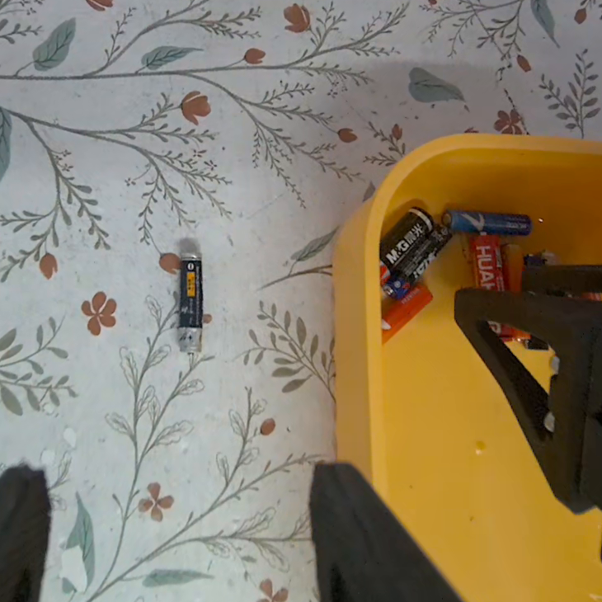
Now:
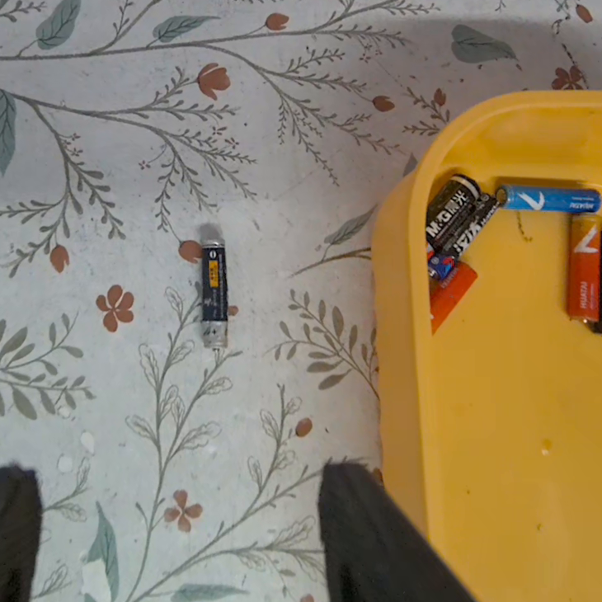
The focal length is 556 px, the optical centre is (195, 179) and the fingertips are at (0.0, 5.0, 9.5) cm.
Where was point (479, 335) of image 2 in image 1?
[425, 346]
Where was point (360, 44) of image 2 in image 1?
[328, 80]
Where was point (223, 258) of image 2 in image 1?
[200, 270]
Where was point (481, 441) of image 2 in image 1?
[424, 442]
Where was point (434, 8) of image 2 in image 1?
[394, 51]
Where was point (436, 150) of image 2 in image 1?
[392, 179]
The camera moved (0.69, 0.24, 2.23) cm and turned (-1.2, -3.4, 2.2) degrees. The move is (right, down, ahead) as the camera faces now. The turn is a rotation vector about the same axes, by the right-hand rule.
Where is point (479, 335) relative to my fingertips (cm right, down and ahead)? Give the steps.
Same point in image 1: (425, 346)
Lens distortion: small
Without the rotation = (425, 346) rotated by (1.2, 3.4, -2.2) degrees = (469, 328)
Disparity in x = 469 − 479 = -10 px
Pixels from centre = 469 − 195 = 274 px
Depth = (focal length × move right − pixels from centre × move ahead) ÷ disparity = (556 × 0.69 − 274 × 2.23) ÷ (-10) = (383.64 − 611.02) ÷ (-10) = -227.38 ÷ (-10) = 22.7 cm
Right of the camera ≈ 11.7 cm
Down from the camera ≈ 6.0 cm
From the fingertips = (right, down, depth) − fingertips = (11.7, 6.0, 22.7) − (0.0, 5.0, 9.5) = (11.7, 1.0, 13.2) cm
If I closed now, would that point be between the fingertips? no
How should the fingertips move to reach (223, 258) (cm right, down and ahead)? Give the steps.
Same point in image 1: (200, 270)
Lens distortion: small
Without the rotation = (200, 270) rotated by (1.2, 3.4, -2.2) degrees = (236, 257)
Disparity in x = 236 − 223 = 13 px
Pixels from centre = 236 − 195 = 41 px
Depth = (focal length × move right − pixels from centre × move ahead) ÷ disparity = (556 × 0.69 − 41 × 2.23) ÷ 13 = (383.64 − 91.43) ÷ 13 = 292.21 ÷ 13 = 22.5 cm
Right of the camera ≈ 1.2 cm
Down from the camera ≈ 3.0 cm
From the fingertips = (right, down, depth) − fingertips = (1.2, 3.0, 22.5) − (0.0, 5.0, 9.5) = (1.2, -2.0, 13.0) cm
If I closed now, would that point be between the fingertips? no
